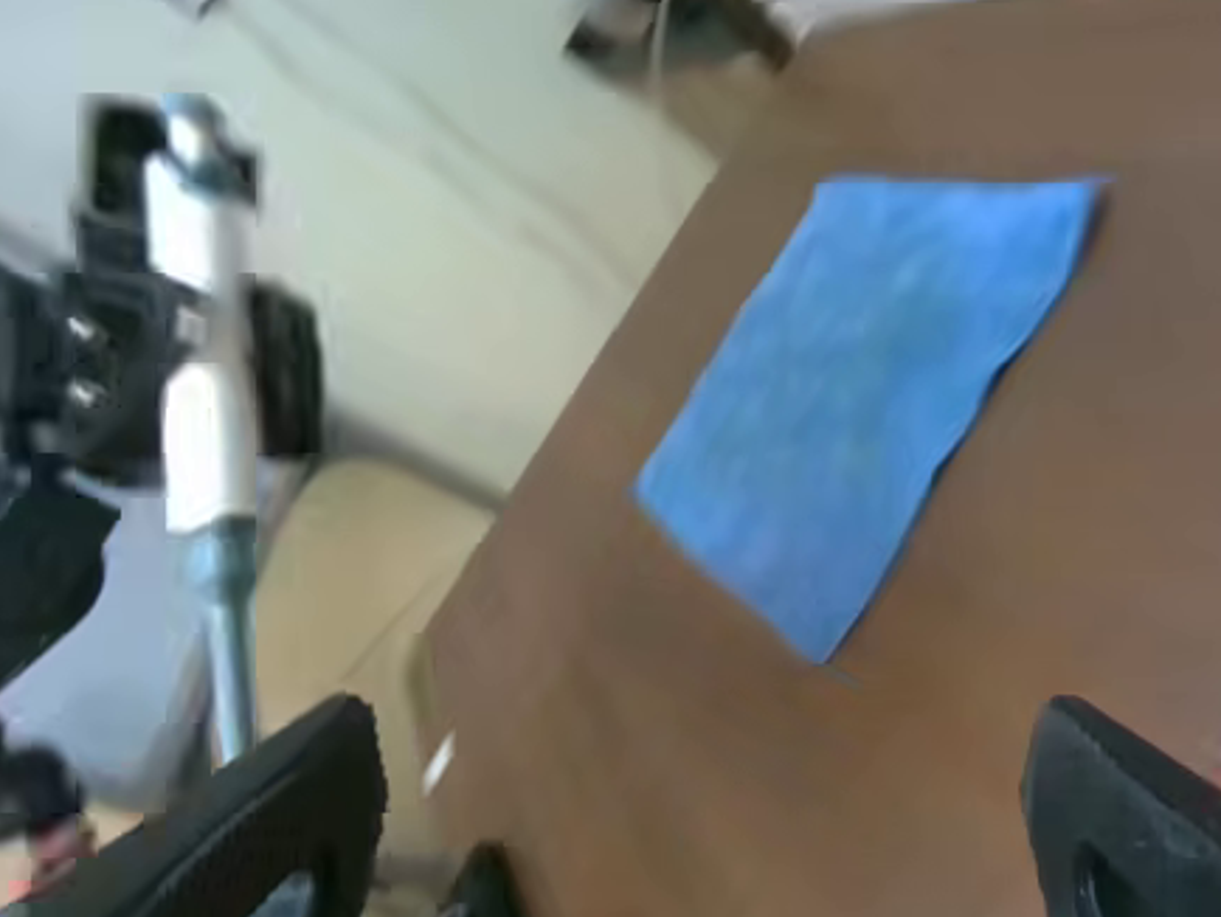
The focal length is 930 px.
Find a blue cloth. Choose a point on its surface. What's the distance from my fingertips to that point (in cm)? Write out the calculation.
Where the fingertips would meet: at (704, 753), depth ≈ 9.7 cm
Blue cloth: at (904, 296), depth ≈ 60.2 cm
Ahead = object depth - fingertip depth = 60.2 - 9.7 = 50.5 cm
Right of the fingertips ≈ 13.3 cm
Down from the fingertips ≈ -11.9 cm
Distance = √(ahead² + right² + down²) = √(50.5² + 13.3² + (-11.9)²) = 53.6 cm
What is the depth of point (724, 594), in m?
0.602
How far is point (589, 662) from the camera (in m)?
0.690
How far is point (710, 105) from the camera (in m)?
1.523
